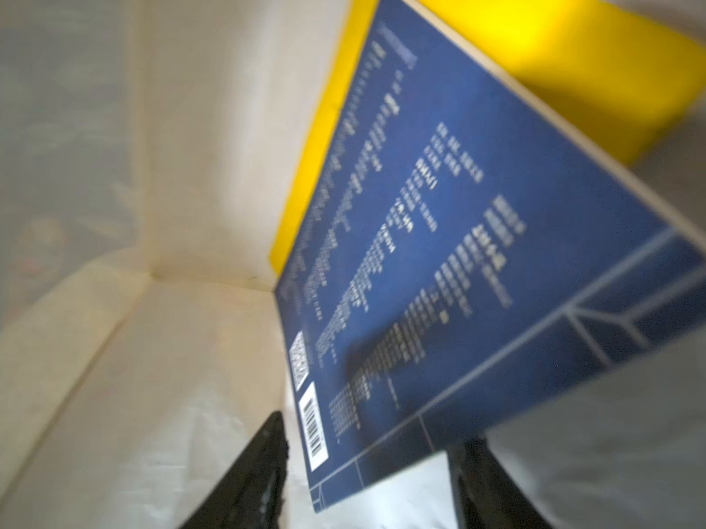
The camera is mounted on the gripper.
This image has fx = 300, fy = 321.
[INFO] the point at <669, 99> or the point at <315, 265> farther away: The point at <315, 265>
[INFO] camera proximity the point at <263, 252> vs the point at <259, 76>: The point at <259, 76>
[INFO] larger camera distance the point at <447, 494> or the point at <366, 396>: The point at <366, 396>
[INFO] lens-to-point at <395, 131> distance: 0.111m
